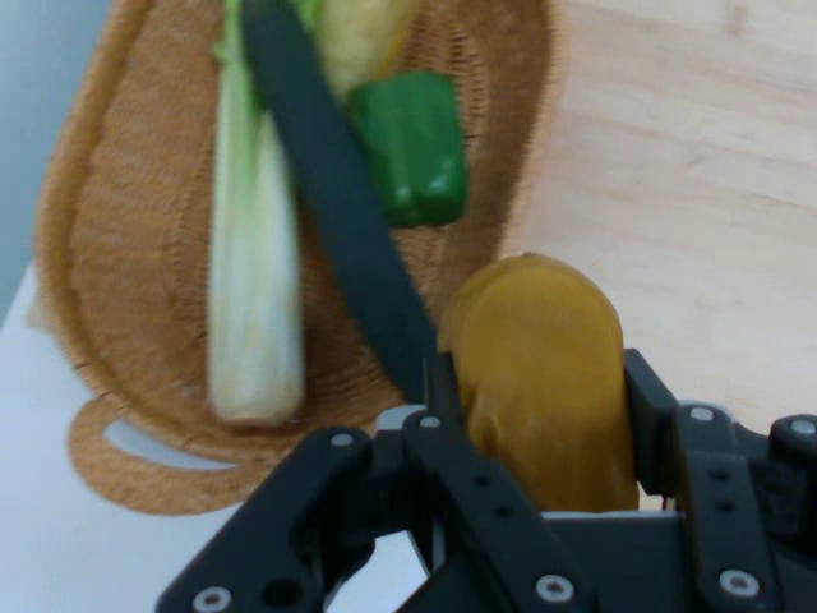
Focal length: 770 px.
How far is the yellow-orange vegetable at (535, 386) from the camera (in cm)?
17.0
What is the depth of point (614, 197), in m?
0.500
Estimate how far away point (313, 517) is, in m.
0.122
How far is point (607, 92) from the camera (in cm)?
52.0
